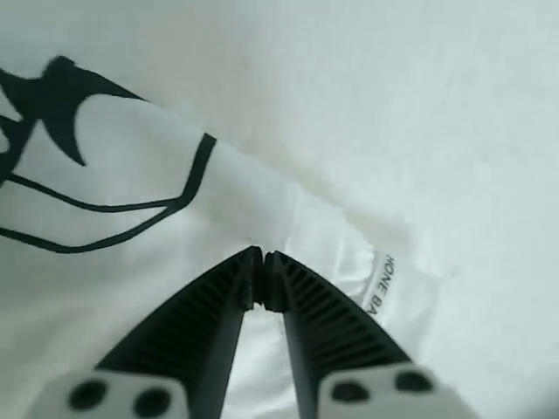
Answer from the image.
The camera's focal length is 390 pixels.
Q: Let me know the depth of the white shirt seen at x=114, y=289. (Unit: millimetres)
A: That's 143 mm.
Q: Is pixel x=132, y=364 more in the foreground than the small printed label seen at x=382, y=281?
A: yes
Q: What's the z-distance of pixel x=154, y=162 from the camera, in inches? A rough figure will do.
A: It's about 5 in away.
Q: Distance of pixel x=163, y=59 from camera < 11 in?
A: yes
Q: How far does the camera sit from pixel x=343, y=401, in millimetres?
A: 73 mm.
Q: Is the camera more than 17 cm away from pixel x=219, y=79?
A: no
